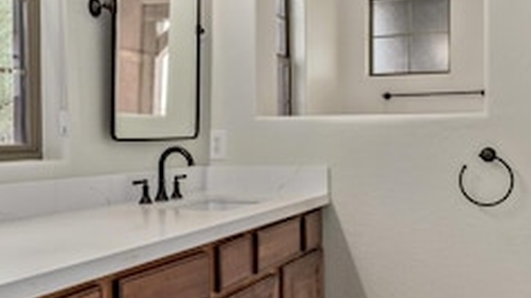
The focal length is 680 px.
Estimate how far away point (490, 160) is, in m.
2.381
